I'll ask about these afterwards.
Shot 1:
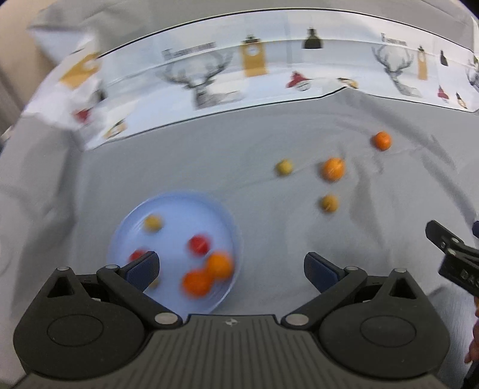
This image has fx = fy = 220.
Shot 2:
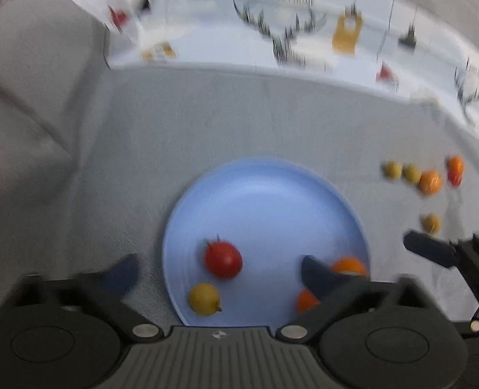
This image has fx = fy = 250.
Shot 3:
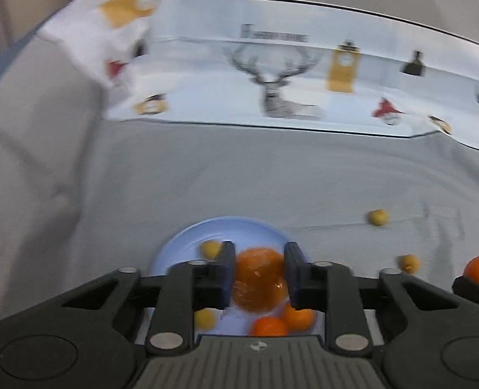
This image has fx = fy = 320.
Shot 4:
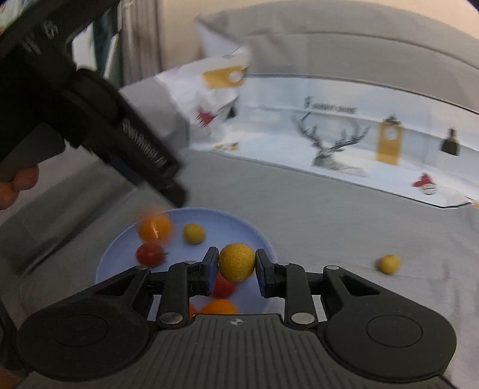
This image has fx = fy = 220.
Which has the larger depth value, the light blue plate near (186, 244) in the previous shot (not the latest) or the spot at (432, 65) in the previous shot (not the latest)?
the spot at (432, 65) in the previous shot (not the latest)

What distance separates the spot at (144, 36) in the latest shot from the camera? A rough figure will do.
about 0.70 metres

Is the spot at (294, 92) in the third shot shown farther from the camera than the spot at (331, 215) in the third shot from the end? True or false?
true

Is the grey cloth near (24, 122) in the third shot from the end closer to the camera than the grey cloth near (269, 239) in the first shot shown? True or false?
true

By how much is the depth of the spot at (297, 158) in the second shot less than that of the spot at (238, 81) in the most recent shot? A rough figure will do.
0.22 metres

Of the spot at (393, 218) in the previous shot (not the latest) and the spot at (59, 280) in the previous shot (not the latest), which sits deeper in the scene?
the spot at (393, 218) in the previous shot (not the latest)

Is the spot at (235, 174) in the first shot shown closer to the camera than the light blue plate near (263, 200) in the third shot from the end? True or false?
false

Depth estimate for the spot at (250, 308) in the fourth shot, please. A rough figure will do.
about 0.19 metres

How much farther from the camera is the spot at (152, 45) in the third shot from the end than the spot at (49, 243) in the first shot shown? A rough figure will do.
0.11 metres

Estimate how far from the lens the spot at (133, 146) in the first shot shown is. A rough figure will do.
about 0.44 metres

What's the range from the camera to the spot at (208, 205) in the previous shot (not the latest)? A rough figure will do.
about 0.43 metres

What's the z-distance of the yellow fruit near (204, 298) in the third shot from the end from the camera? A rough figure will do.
about 0.18 metres

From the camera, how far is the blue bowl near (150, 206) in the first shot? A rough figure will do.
about 0.33 metres

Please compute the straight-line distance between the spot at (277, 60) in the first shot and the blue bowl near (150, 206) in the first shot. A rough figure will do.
about 0.47 metres

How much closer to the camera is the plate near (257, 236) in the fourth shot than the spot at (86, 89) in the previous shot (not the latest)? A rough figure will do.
0.13 metres

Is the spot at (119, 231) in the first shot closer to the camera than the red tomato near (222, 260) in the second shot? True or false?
false

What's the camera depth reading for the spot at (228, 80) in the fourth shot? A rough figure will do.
about 0.52 metres

